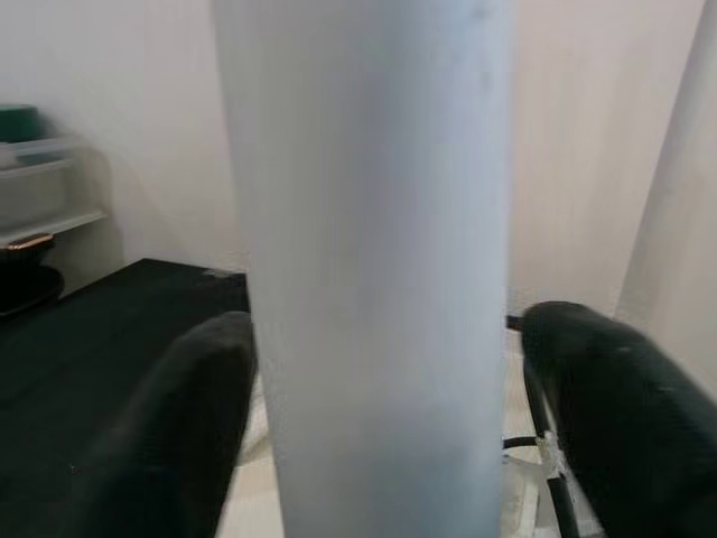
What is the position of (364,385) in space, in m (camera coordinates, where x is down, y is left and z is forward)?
(0.016, -0.001, 0.065)

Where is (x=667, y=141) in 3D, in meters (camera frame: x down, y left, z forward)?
(-0.159, -0.385, 0.565)

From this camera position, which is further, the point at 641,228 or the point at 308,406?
the point at 641,228

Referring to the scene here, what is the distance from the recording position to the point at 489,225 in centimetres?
6.6

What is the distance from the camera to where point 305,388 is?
6.9 cm

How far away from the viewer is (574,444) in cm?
8.0

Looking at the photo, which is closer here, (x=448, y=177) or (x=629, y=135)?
(x=448, y=177)

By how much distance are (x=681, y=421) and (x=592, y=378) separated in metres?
0.016

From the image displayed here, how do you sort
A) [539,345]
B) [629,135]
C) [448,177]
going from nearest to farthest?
[448,177]
[539,345]
[629,135]

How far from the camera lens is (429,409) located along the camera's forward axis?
6.6 cm

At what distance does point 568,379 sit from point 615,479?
1.7 cm

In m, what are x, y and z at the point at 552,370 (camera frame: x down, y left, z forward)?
(0.018, -0.037, 0.086)

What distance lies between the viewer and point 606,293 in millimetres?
679

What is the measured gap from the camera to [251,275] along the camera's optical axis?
70mm

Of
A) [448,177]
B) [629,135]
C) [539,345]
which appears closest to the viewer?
[448,177]

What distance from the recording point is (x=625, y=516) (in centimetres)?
6.6

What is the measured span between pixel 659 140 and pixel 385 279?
2.195 ft

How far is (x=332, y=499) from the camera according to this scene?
72 millimetres

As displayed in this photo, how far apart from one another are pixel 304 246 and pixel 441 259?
1.8 cm

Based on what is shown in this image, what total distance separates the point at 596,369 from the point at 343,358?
4.2 cm

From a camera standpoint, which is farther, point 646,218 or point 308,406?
point 646,218

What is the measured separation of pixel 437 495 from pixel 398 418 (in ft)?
0.053

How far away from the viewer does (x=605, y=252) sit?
25.92 inches
